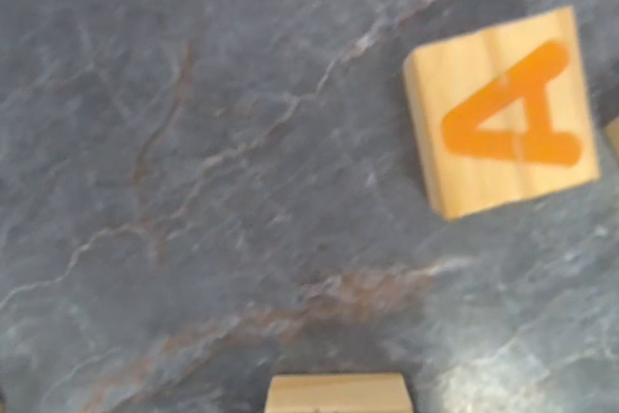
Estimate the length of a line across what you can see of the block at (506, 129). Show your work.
Physical size ~ 3.0 cm
Endpoints: (482, 30), (523, 199)
Size in the image = sqrt((523 - 482)**2 + (199 - 30)**2) = 174 px
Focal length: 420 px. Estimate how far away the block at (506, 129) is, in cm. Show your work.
Distance from the camera = focal length * physical size / size in the image = 420 * 3.0 / 174 = 7.2 cm
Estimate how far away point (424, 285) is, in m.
0.10
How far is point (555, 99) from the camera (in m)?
0.08
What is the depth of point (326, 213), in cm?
9.3
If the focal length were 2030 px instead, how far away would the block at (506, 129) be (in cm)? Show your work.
Distance from the camera = focal length * physical size / size in the image = 2030 * 3.0 / 174 = 35.0 cm
